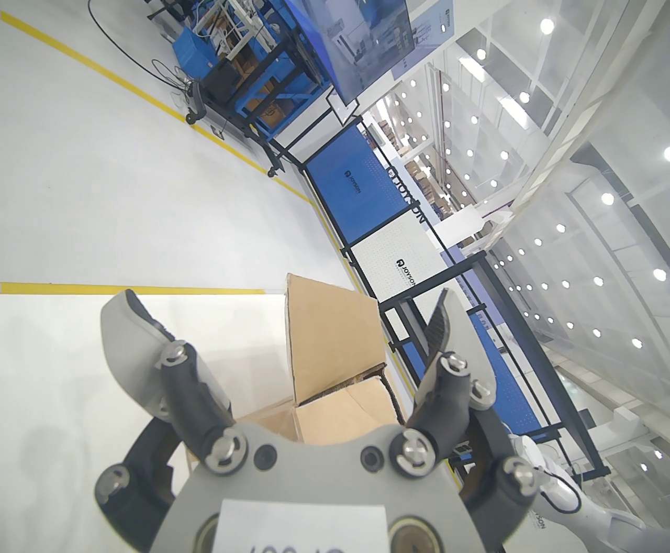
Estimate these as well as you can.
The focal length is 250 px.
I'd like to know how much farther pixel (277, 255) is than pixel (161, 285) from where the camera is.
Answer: 96 centimetres
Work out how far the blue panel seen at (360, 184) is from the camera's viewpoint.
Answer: 343 centimetres
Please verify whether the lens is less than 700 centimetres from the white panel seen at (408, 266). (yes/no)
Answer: yes
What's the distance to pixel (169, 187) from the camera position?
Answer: 137 centimetres
